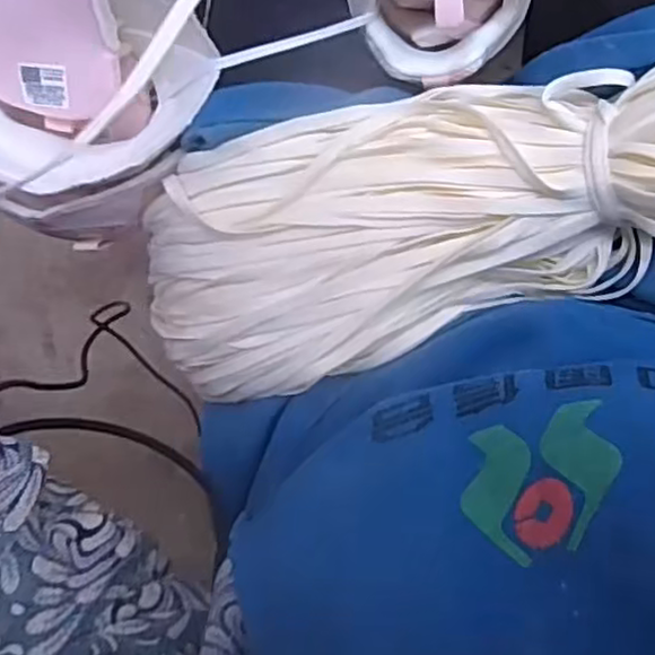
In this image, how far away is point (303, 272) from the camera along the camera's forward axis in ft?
1.334

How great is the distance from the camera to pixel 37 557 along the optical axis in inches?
13.27

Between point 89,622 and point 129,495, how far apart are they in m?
0.626

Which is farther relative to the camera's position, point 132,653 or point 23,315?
point 23,315

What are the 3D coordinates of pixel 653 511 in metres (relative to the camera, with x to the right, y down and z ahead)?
(0.115, 0.063, 0.260)

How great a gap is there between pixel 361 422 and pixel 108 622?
0.420 ft

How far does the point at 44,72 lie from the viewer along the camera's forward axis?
44.1 centimetres

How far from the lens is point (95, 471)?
0.938m

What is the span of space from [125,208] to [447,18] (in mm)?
218

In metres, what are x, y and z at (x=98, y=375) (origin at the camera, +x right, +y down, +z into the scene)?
(-0.243, 0.042, 0.917)

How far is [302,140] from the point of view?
0.401m

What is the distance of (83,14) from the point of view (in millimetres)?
413

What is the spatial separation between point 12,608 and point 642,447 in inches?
9.59

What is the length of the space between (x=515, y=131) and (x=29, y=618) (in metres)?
0.295

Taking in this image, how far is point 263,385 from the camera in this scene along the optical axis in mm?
440

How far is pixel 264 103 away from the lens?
41.3 centimetres

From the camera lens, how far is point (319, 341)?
1.365ft

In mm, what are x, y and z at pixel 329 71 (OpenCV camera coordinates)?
(3, -190, 537)

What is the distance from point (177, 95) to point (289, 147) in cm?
8.6
